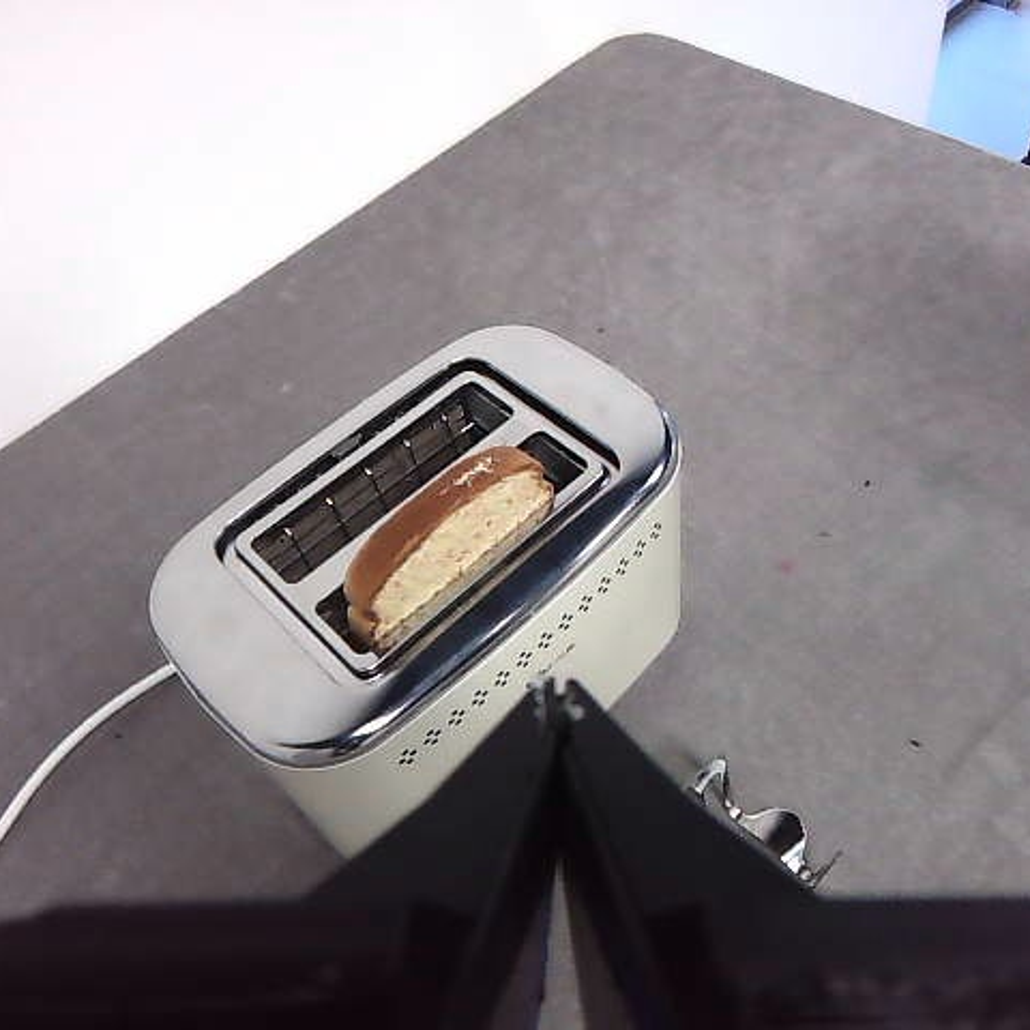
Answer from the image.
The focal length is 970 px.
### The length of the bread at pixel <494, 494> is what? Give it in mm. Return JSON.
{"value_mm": 103}

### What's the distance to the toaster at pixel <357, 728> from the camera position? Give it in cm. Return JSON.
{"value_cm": 39.8}

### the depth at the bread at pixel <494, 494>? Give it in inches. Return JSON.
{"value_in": 16.0}

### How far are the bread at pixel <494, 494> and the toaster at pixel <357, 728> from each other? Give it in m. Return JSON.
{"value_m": 0.111}

